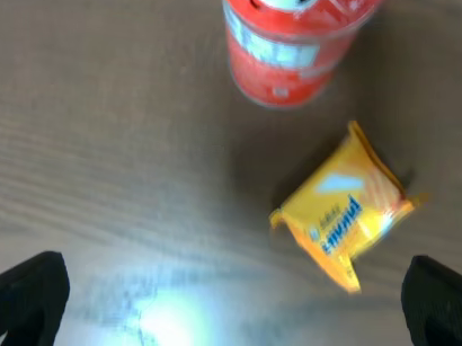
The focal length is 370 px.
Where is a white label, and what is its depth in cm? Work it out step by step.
Pixel: (283, 54)
Edges: (228, 26), (313, 63)
Apparent size = sqrt((313 - 228)^2 + (63 - 26)^2) = 93 px
Actual size: about 4.1 cm
Distance = focal length * actual size / apparent size = 370 * 4.1 / 93 = 16.3 cm
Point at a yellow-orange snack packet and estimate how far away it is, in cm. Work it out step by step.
Pixel: (344, 209)
Edges: (311, 256), (387, 169)
Apparent size = sqrt((387 - 311)^2 + (256 - 169)^2) = 116 px
Actual size: about 6.4 cm
Distance = focal length * actual size / apparent size = 370 * 6.4 / 116 = 20.4 cm
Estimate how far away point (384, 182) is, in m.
0.20
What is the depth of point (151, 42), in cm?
24.7
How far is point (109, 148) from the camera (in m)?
0.24
